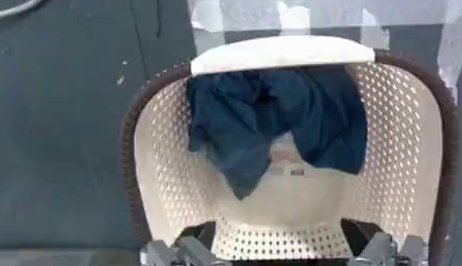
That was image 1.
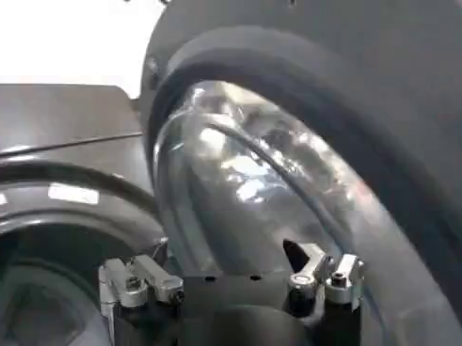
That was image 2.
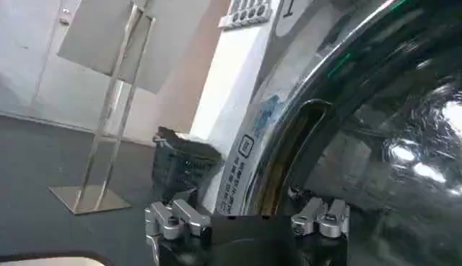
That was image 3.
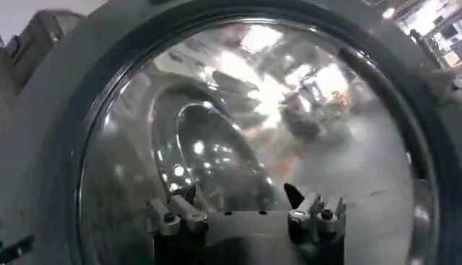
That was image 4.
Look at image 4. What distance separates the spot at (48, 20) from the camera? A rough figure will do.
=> 45 cm
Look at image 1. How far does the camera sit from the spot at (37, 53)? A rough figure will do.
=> 47 cm
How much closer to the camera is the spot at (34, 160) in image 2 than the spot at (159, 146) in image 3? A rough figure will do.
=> 105 cm
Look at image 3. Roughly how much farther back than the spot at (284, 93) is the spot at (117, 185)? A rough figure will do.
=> 135 cm
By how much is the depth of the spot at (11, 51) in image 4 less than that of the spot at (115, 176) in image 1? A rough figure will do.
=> 15 cm
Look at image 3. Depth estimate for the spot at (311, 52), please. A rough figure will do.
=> 20 cm
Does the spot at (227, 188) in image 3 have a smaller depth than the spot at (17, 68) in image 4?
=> yes
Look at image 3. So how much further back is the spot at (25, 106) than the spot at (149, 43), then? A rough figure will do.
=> 109 cm
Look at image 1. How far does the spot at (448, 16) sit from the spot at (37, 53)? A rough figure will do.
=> 53 cm
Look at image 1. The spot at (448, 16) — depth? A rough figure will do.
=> 42 cm
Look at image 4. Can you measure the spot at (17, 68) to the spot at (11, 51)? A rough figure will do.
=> 4 cm
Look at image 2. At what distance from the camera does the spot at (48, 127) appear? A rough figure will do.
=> 52 cm
